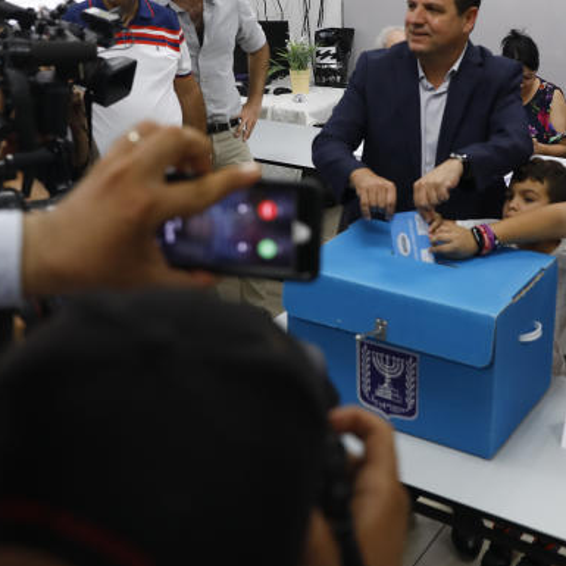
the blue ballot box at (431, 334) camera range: 68.8 in
